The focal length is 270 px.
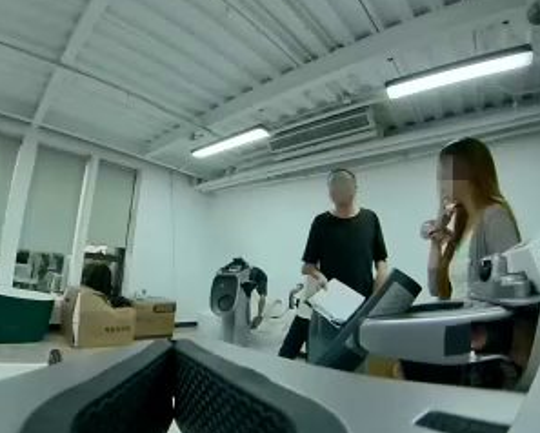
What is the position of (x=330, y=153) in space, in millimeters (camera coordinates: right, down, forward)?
(710, -715, 3297)

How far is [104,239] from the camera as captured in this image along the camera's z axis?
3.435 meters

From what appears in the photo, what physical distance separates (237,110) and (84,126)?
2.092 metres

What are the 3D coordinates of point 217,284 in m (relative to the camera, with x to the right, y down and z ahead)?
(-0.509, 0.699, 2.741)

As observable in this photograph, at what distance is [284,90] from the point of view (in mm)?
2395

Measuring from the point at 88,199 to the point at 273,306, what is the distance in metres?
2.883

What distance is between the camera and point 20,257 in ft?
8.098

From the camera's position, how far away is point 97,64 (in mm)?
1941

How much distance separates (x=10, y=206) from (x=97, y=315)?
1.782 m

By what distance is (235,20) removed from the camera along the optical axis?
5.779 ft

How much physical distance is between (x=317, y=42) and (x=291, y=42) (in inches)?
7.96

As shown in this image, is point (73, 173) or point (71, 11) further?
point (73, 173)

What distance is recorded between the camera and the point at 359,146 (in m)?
3.121

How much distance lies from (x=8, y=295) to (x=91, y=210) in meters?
1.755

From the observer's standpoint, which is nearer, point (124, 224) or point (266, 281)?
point (266, 281)

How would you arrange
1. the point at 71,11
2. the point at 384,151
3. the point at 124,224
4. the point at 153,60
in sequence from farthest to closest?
the point at 124,224
the point at 384,151
the point at 153,60
the point at 71,11

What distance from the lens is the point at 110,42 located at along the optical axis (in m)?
1.727

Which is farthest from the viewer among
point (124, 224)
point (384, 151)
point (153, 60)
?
point (124, 224)

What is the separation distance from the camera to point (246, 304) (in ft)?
9.136

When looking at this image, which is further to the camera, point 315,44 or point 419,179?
point 419,179

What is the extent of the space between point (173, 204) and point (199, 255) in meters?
1.004

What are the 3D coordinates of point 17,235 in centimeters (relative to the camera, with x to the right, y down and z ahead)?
(-300.8, 27.3, 238.7)

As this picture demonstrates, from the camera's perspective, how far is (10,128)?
225.4cm
